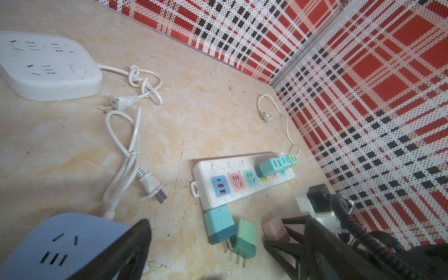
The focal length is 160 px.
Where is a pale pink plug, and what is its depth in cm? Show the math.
Pixel: (275, 228)
Endpoints: (265, 235), (285, 226)
Apparent size = √((285 − 265)² + (235 − 226)²) = 22 px
True size ≈ 4.6 cm
Depth = focal length × true size / apparent size = 160 × 4.6 / 22 = 33.5 cm
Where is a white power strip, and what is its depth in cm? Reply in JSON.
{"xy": [208, 201], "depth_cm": 25.4}
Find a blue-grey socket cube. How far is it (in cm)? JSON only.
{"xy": [61, 250], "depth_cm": 14.0}
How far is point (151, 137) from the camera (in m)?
0.284
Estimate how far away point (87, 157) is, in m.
0.213
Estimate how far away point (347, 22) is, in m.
0.688
